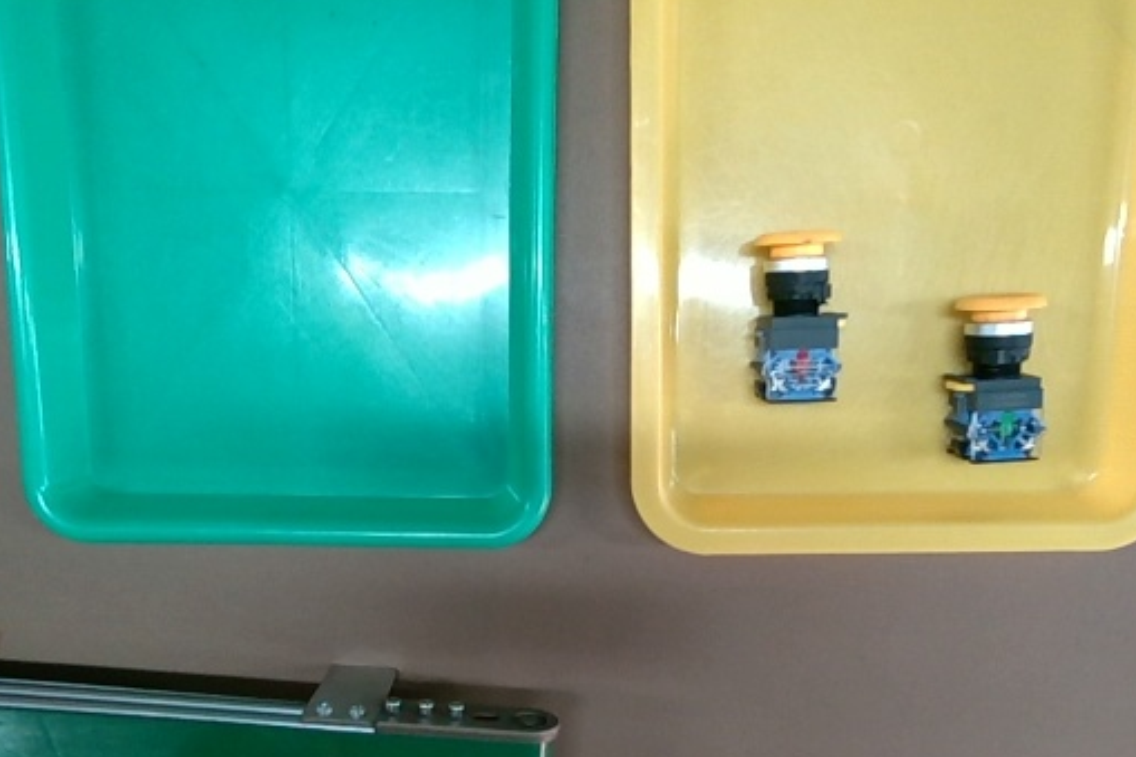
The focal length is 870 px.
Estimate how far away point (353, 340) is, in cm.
42.3
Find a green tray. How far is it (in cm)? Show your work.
Location: (280, 155)
Opposite edges: (5, 247), (550, 247)
Span in the image = 550 − 5 = 545 px
Real span ≈ 25.0 cm
Distance = focal length × real span / span in the image = 870 × 25.0 / 545 = 39.9 cm
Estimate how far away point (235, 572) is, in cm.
44.2
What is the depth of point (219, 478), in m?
0.434
